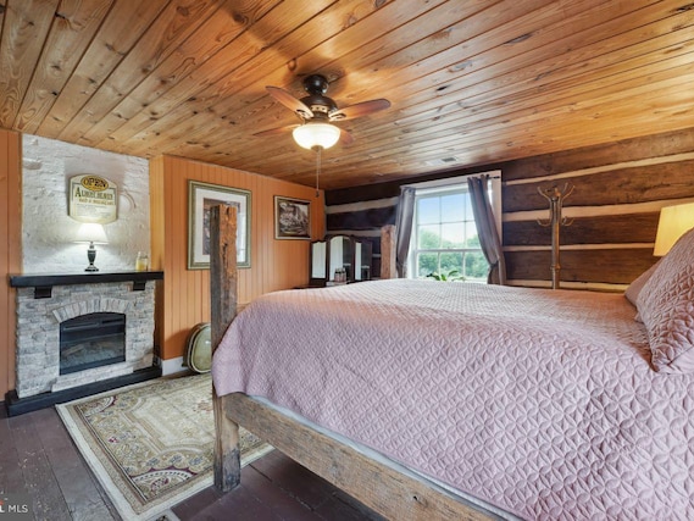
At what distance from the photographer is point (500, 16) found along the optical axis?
144cm

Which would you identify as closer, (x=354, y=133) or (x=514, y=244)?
(x=354, y=133)

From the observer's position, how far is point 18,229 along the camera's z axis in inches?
110

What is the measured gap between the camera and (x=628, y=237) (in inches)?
117

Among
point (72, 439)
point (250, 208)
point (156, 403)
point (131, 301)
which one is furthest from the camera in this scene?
point (250, 208)

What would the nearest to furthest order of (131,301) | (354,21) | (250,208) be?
(354,21) → (131,301) → (250,208)

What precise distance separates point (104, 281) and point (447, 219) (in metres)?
3.78

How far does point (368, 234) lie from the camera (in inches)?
184

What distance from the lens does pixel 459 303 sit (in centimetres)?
146

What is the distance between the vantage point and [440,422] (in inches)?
38.4

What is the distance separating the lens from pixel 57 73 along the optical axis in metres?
1.84

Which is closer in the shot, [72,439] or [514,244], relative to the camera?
[72,439]

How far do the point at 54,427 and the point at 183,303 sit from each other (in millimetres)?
1494

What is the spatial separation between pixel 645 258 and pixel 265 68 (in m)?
3.43

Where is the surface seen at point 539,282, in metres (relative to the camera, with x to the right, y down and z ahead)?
(2.00, 0.23, 3.45)

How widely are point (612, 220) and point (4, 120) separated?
17.1 ft

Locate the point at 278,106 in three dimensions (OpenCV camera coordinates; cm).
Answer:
(-48, -107, 227)

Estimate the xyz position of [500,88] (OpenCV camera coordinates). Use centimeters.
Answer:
(95, -107, 206)

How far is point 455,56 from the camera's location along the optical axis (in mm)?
1718

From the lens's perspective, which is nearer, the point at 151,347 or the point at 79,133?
the point at 79,133

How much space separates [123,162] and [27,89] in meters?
1.42

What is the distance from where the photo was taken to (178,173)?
139 inches

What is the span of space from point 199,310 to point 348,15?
3310mm
